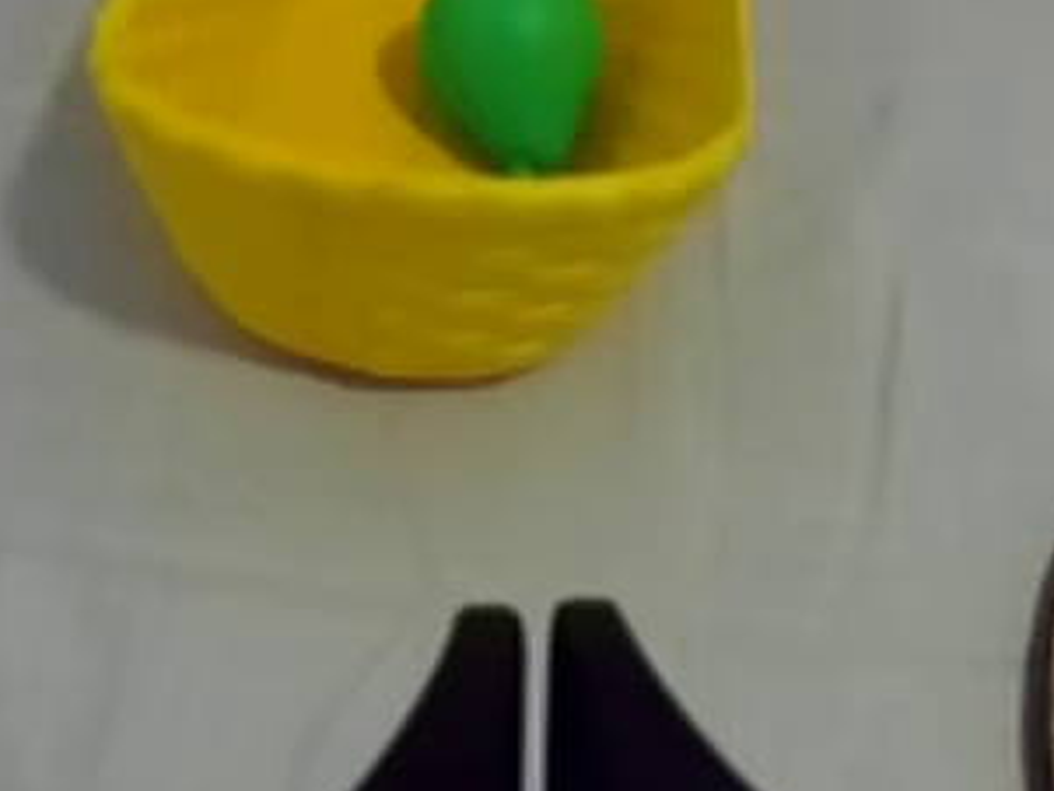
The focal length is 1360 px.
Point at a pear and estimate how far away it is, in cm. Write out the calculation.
Position in the image: (516, 61)
Opposite edges: (418, 64), (600, 64)
Apparent span = 600 - 418 = 182 px
Physical span: about 6.6 cm
Depth = focal length * physical span / apparent span = 1360 * 6.6 / 182 = 49.3 cm
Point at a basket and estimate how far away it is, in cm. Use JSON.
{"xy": [393, 267], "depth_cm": 38.5}
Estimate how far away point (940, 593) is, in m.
0.44
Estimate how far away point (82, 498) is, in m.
0.42
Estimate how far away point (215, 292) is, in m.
0.43
